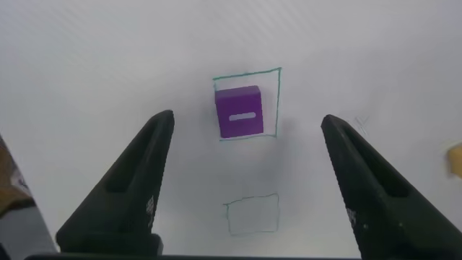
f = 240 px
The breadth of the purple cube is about 29 mm.
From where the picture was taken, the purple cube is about 152 mm away.
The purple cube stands 18 mm high.
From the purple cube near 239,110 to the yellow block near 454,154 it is 186 mm.
